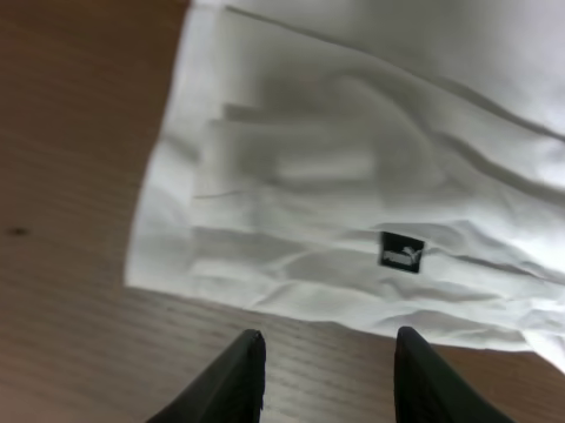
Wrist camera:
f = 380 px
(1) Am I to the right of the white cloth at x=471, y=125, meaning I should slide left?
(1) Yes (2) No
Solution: (2) No
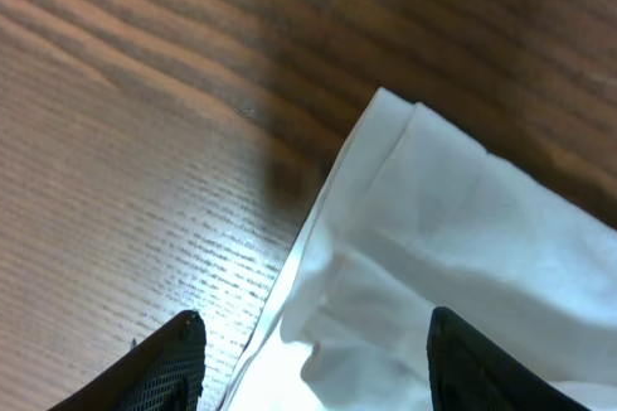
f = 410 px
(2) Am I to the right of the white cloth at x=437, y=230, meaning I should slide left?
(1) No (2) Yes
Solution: (1) No
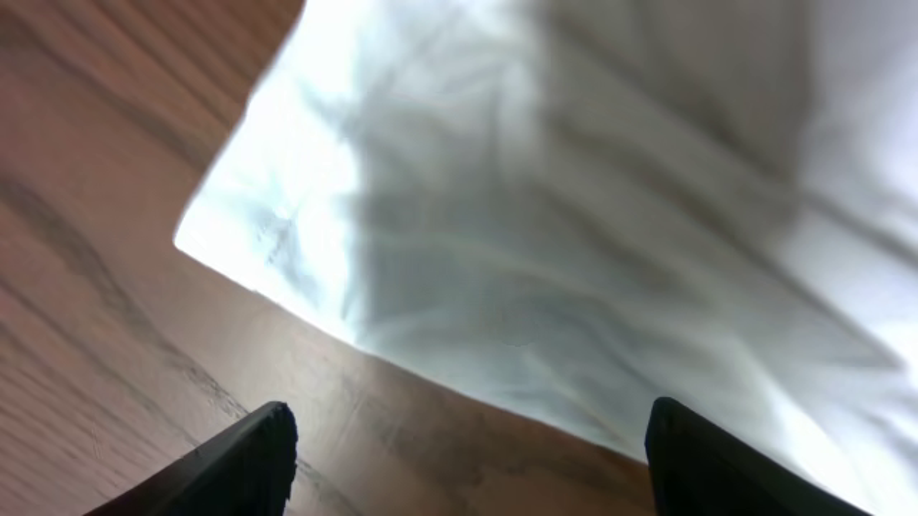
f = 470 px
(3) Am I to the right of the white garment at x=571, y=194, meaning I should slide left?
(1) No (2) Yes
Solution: (1) No
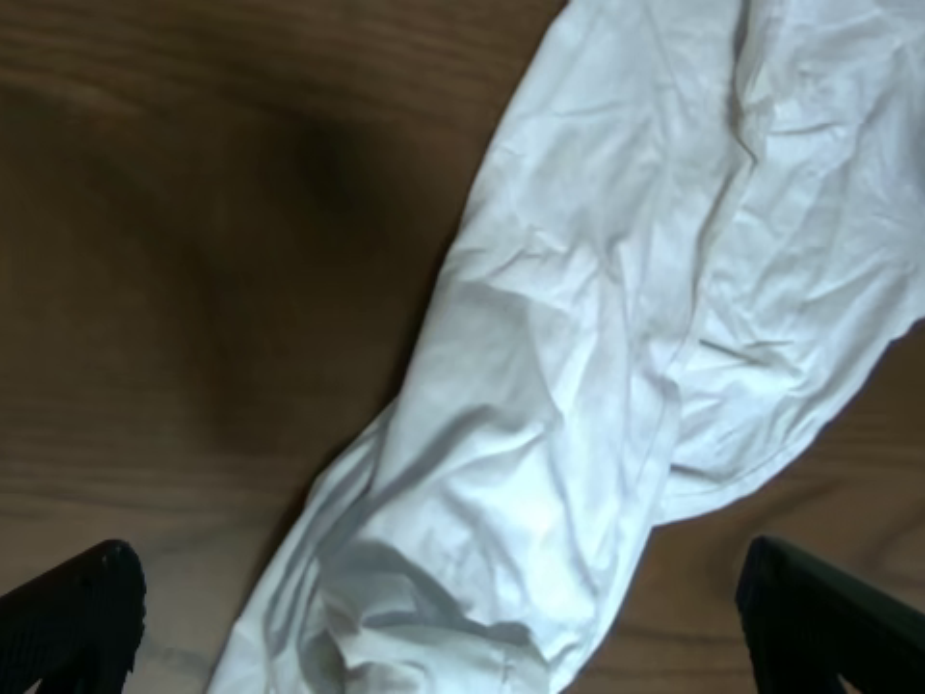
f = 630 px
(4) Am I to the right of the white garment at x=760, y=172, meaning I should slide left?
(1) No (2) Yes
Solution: (1) No
